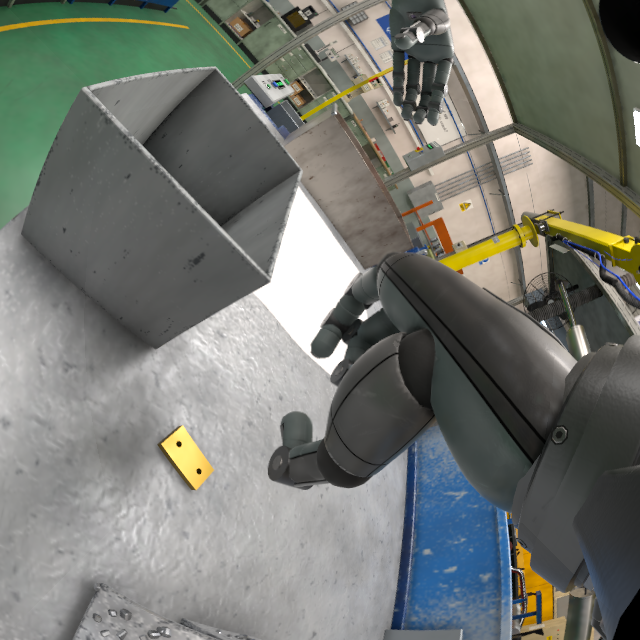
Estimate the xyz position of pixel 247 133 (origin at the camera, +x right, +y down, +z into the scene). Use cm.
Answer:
(-7.8, -20.2, 27.5)

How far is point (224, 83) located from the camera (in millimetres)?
231

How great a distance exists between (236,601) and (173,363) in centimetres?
23.8

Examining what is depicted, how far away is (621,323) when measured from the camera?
1.751 metres

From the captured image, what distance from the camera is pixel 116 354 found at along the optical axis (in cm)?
20.2

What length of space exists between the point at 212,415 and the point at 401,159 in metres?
6.319

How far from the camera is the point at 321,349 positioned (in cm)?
19.8

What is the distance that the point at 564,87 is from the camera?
1.057 meters

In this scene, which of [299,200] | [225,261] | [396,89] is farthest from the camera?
[299,200]

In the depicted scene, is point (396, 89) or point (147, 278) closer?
point (147, 278)

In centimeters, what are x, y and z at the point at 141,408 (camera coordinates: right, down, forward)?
(-14.4, 7.1, 20.5)

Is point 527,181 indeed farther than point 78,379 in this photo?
Yes

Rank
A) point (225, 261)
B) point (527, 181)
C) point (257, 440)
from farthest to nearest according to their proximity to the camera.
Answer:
1. point (527, 181)
2. point (257, 440)
3. point (225, 261)

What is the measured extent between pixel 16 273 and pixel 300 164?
2.234 ft

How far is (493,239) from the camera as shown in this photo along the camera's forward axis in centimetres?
221.5

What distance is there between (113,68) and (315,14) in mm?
3901

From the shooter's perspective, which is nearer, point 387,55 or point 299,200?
point 299,200

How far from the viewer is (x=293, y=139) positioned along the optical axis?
645 mm

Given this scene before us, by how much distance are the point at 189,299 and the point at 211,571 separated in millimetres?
232

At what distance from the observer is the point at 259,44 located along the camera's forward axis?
10.787ft

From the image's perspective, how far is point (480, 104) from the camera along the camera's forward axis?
4195mm

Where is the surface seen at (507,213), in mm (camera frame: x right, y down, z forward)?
(4379, -2487, 5755)

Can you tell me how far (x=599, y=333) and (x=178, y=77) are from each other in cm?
386.6
